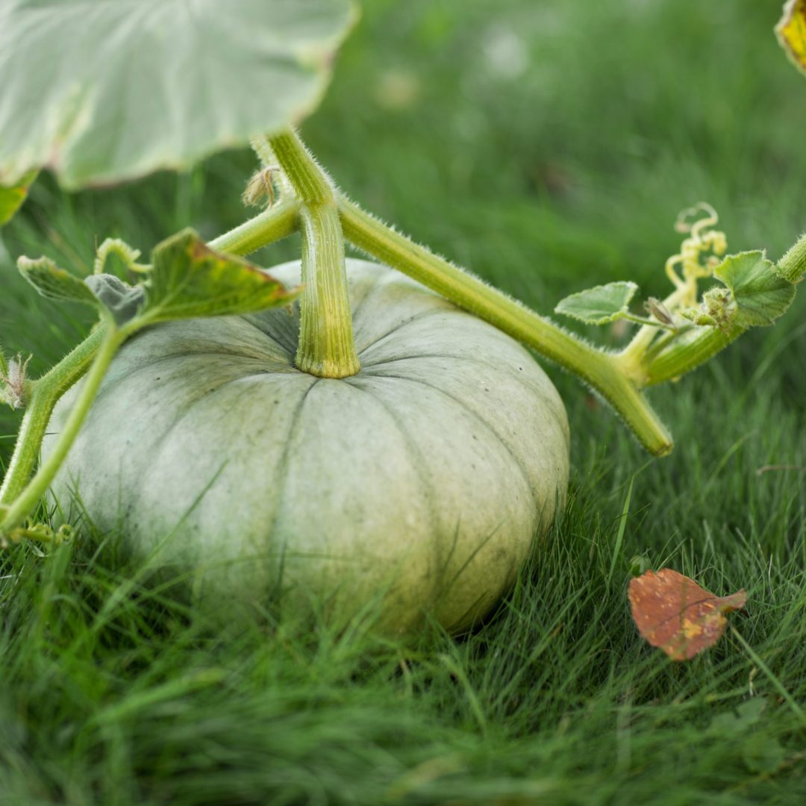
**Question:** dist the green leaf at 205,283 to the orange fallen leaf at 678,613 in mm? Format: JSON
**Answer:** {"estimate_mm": 258}

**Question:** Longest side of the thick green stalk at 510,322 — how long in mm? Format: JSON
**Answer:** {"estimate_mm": 210}

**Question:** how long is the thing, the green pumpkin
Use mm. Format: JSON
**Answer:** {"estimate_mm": 228}

